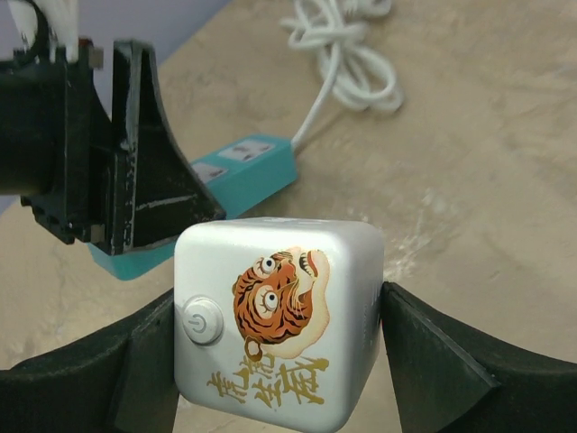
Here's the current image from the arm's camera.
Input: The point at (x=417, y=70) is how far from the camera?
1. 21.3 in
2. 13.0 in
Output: 2.
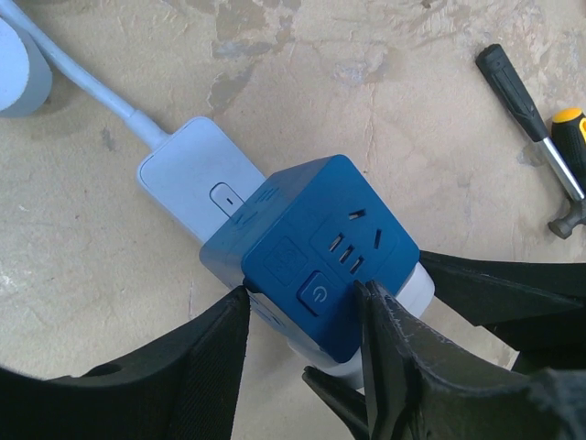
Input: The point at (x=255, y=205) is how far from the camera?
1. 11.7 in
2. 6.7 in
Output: 2.
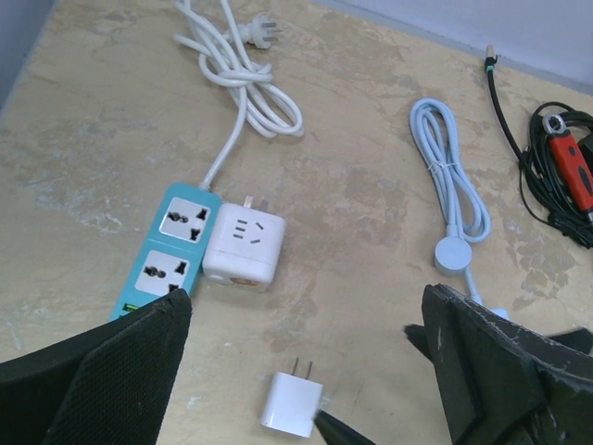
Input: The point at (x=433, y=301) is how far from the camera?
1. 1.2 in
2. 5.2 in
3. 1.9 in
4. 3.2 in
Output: 2.
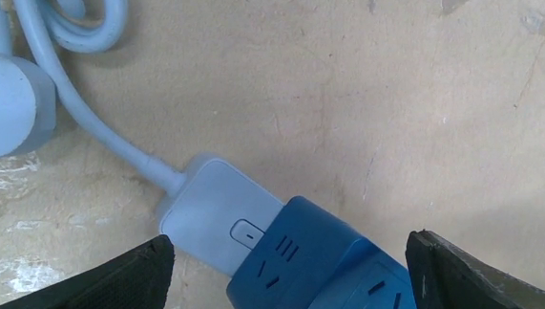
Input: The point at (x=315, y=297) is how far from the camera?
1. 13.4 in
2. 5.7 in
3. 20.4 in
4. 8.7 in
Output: 2.
